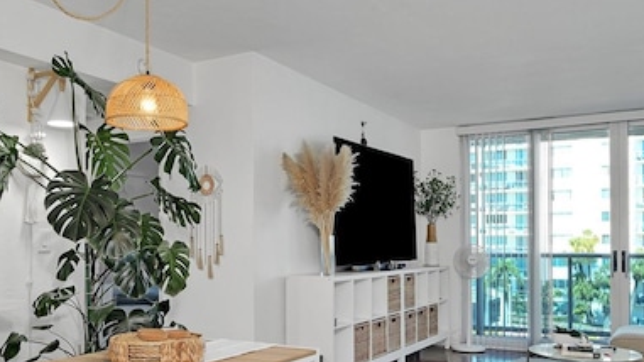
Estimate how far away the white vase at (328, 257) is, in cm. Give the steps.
Edge pixels: (329, 234), (328, 276)
Actual size ≈ 33.2 cm
Apparent size = √((329 − 328)² + (276 − 234)²) = 42 px
Focal length ≈ 620 px
Depth = focal length × actual size ÷ apparent size = 620 × 33.2 ÷ 42 = 490.1 cm
